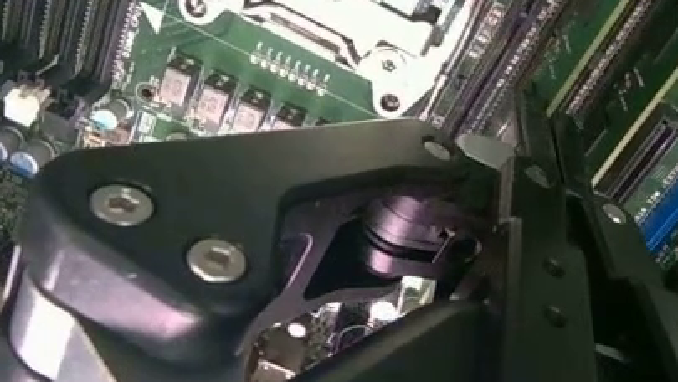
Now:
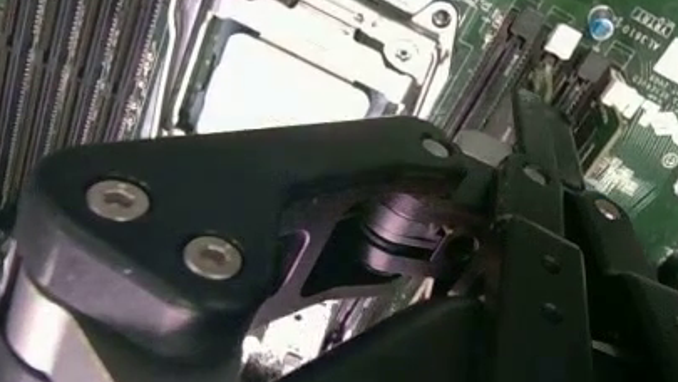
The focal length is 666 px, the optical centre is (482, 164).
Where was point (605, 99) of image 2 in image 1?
out of view
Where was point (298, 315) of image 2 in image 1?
hidden
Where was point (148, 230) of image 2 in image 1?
on the gripper
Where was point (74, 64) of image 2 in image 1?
out of view
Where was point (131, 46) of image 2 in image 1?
out of view
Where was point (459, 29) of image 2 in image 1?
out of view
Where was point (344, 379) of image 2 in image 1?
on the gripper
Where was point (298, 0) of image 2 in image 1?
out of view
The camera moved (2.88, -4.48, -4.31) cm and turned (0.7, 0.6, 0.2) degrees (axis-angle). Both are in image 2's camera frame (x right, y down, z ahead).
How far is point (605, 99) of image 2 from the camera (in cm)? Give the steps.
In image 1: out of view, so can't triangulate
Depth by eye ≈ 17.4 cm
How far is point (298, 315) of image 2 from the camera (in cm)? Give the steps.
In image 1: hidden, so can't triangulate
Depth by eye ≈ 24.3 cm
